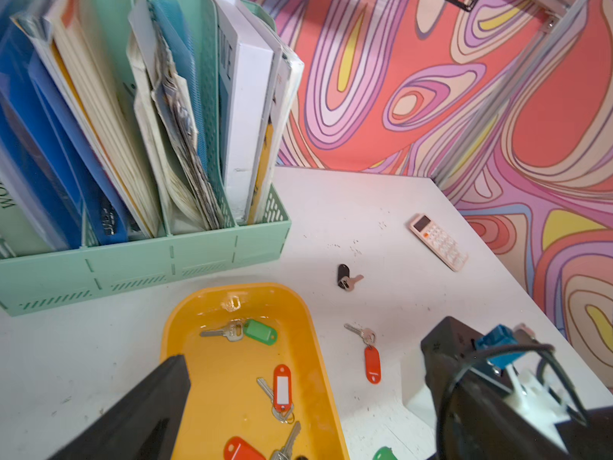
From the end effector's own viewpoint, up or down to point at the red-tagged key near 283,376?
Going by the hand-eye camera, the hand must shift toward the red-tagged key near 283,376 down.
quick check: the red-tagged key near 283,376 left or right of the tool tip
To reach the red-tagged key near 283,376, the hand has to go left.
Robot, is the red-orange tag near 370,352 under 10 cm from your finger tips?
No.
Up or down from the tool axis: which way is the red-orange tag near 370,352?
In the gripper's frame, the vertical direction toward the red-orange tag near 370,352 is down.
